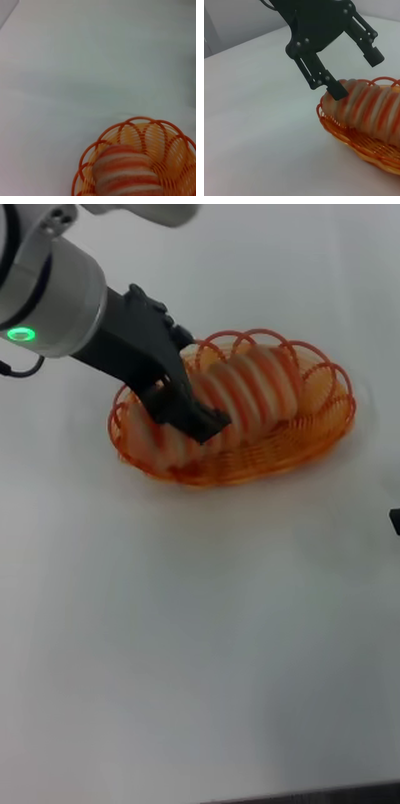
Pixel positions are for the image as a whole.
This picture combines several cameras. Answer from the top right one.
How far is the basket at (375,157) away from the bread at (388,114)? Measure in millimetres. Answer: 52
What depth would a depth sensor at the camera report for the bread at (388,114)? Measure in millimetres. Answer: 292
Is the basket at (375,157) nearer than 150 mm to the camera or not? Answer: no
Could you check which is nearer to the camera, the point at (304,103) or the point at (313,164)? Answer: point at (313,164)
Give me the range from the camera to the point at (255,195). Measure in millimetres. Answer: 327
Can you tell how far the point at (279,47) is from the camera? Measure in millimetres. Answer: 789
